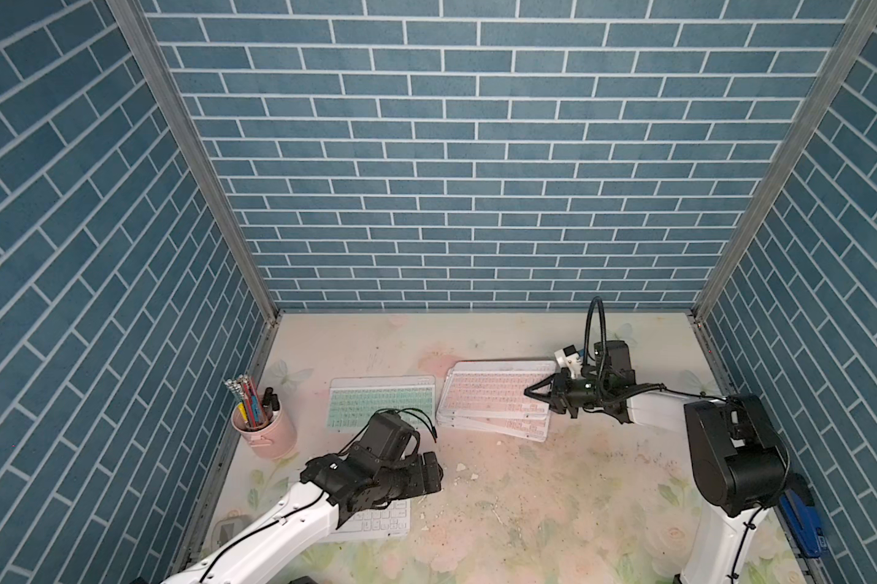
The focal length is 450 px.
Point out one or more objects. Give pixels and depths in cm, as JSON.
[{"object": "coloured pens bundle", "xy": [256, 410], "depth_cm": 88.6}, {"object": "pink pen cup", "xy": [277, 439], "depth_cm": 90.7}, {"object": "blue stapler", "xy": [801, 518], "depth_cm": 88.7}]
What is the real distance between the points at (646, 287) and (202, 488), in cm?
117.4
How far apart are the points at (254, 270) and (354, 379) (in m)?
0.380
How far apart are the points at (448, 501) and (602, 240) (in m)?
0.705
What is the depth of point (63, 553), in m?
0.625
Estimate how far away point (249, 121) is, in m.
0.879
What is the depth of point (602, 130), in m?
0.899
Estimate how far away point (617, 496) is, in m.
0.907
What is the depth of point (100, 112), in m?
0.693
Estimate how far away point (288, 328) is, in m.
1.206
